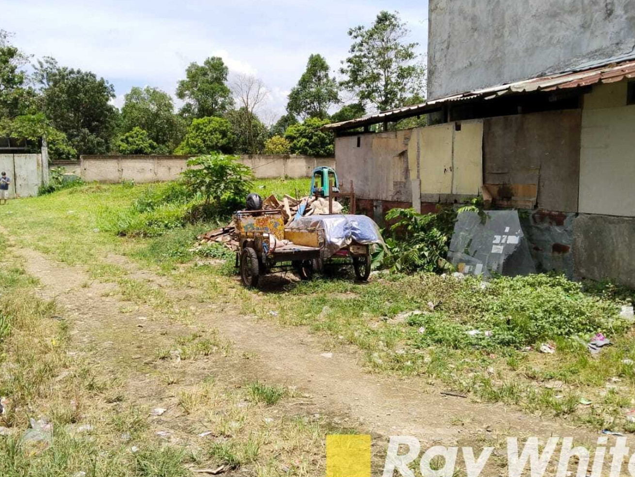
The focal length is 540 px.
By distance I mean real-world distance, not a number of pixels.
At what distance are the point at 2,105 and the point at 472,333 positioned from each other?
131 feet

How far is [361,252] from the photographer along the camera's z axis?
8753 mm

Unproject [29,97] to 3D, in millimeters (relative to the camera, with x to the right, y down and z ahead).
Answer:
(-20566, -10048, 37252)

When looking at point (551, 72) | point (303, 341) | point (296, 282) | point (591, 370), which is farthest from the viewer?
point (551, 72)

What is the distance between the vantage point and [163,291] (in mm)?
8588

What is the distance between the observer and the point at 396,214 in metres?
11.0

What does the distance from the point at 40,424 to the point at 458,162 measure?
8.56 metres

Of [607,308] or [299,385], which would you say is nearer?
[299,385]

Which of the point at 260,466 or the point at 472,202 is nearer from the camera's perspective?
the point at 260,466

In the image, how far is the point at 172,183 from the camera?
18564mm

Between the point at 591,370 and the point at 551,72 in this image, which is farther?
the point at 551,72

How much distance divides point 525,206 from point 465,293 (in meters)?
2.37

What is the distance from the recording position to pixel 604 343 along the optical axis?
5985 millimetres

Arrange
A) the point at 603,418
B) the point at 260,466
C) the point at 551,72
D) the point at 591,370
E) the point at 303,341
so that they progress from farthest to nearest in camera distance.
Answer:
1. the point at 551,72
2. the point at 303,341
3. the point at 591,370
4. the point at 603,418
5. the point at 260,466

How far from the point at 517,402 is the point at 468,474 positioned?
4.26 ft

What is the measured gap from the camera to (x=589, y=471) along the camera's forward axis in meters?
3.54

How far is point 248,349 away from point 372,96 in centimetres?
3008

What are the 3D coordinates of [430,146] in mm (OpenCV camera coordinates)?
(2297, -1866, 11176)

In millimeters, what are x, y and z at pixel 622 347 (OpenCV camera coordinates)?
(3134, 1124, 5783)

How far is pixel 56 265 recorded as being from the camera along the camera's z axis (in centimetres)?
1040

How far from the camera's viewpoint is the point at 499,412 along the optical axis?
444cm

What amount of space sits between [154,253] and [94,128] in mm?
33537

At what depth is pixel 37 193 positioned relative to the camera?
26948mm
